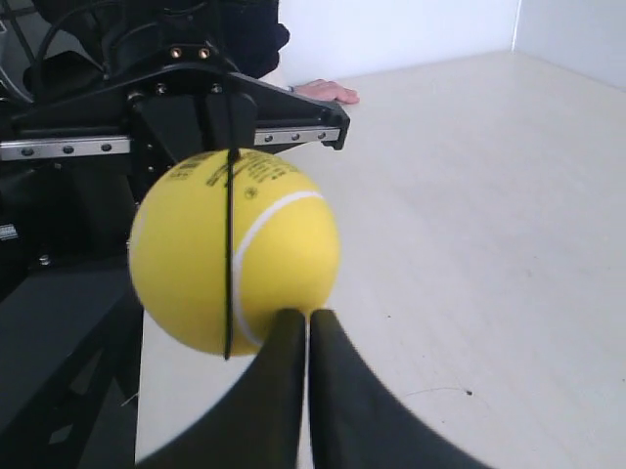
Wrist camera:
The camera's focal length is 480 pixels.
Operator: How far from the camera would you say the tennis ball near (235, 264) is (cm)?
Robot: 11.2
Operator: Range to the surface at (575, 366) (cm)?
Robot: 30.4
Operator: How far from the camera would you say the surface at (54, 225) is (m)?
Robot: 0.379
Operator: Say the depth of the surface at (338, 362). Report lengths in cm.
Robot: 8.9
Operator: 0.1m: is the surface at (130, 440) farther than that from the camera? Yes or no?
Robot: Yes.
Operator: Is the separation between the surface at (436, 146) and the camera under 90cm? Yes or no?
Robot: Yes.
